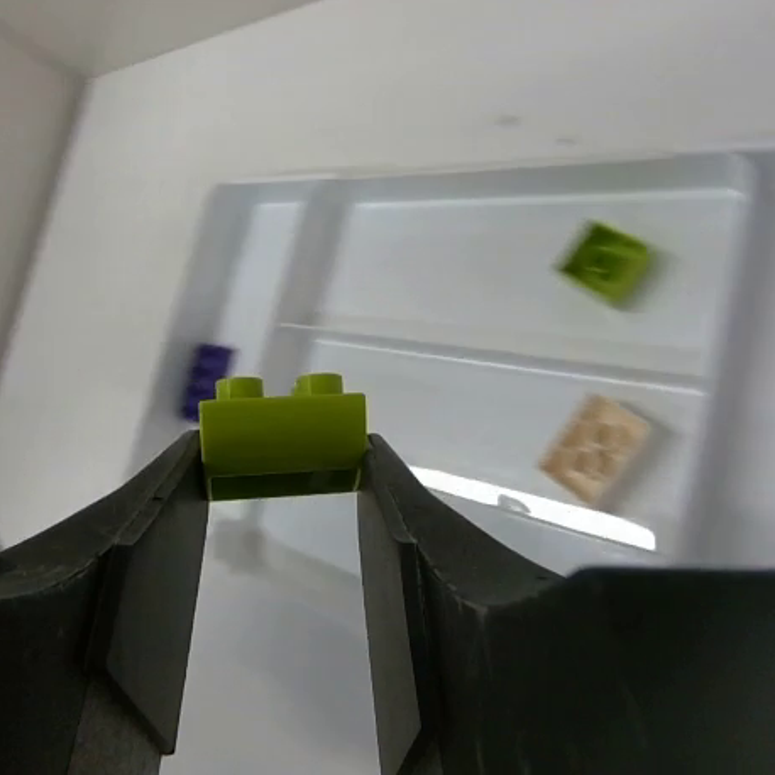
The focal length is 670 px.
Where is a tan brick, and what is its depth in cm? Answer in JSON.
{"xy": [596, 447], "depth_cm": 30.8}
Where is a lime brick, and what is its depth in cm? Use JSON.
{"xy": [281, 428], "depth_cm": 12.7}
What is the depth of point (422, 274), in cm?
42.2
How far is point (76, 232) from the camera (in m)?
0.735
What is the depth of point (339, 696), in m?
0.389
